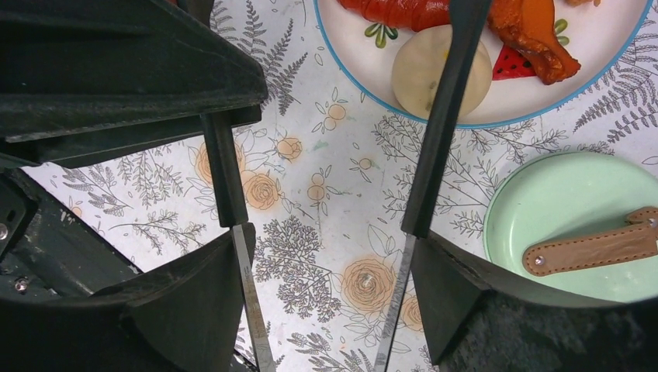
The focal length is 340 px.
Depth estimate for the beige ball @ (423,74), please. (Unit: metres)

Seen from the camera, the beige ball @ (423,74) lies at a depth of 0.190 metres.

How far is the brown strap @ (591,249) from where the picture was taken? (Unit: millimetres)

In camera coordinates, the brown strap @ (591,249) has a depth of 189 millimetres.

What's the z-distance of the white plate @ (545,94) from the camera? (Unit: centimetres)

The estimated depth of the white plate @ (545,94) from the camera is 20.8 centimetres.

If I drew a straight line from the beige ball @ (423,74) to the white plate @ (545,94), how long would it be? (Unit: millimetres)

The beige ball @ (423,74) and the white plate @ (545,94) are 84 millimetres apart.

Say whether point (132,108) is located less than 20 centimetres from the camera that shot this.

yep

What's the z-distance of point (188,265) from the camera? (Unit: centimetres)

The estimated depth of point (188,265) from the camera is 9.3 centimetres.

